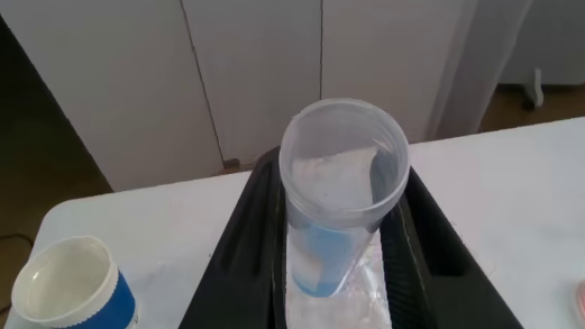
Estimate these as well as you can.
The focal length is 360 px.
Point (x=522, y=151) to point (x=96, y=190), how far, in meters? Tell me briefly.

Approximately 1.48 m.

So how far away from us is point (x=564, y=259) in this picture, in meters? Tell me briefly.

That's 0.38 m.

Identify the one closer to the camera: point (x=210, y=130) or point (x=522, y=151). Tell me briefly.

The nearer one is point (x=522, y=151).

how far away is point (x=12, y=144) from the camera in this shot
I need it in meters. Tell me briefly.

Somewhere near 1.68 m.

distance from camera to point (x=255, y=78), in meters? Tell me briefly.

About 1.22 m.

